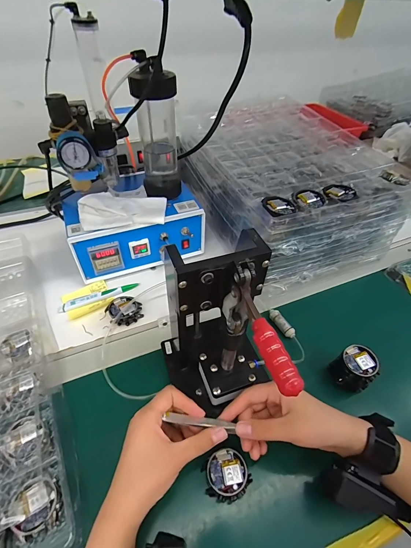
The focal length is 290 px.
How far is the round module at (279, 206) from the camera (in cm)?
42.7
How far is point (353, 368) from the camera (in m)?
0.382
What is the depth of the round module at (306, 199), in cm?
44.9
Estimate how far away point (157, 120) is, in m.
0.432
